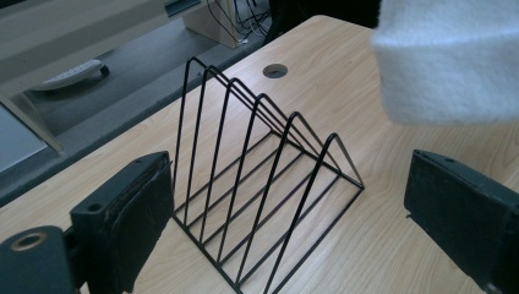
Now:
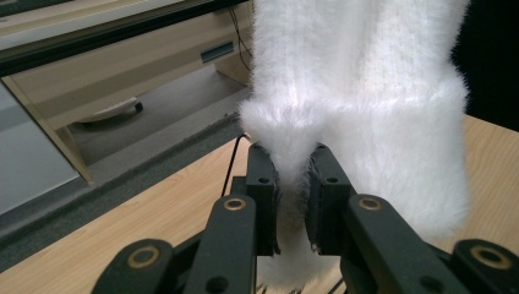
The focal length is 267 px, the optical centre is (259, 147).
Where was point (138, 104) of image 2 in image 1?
[104, 68]
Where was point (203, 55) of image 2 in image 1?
[168, 8]
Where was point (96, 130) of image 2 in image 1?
[60, 98]
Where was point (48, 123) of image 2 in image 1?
[1, 90]
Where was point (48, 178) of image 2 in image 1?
[12, 150]
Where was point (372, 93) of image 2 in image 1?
out of view
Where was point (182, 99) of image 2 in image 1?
[152, 60]
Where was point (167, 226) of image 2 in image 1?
hidden
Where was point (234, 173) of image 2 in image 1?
[201, 118]
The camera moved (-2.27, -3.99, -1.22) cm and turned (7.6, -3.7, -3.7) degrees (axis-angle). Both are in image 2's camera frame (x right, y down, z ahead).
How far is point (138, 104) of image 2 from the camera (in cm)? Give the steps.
In image 1: (104, 68)
Lens distortion: small
With the camera's turn undone = (104, 68) rotated by (-7.6, 3.7, 3.7) degrees = (134, 99)
Shift in y = 99 - 104 = -5 px, too small to triangulate
Estimated depth ≈ 177.0 cm
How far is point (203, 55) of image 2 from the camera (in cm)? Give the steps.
In image 1: (168, 8)
Lens distortion: small
With the camera's turn undone = (168, 8) rotated by (-7.6, 3.7, 3.7) degrees = (199, 48)
Shift in y = 48 - 55 = -7 px, too small to triangulate
Estimated depth ≈ 145.1 cm
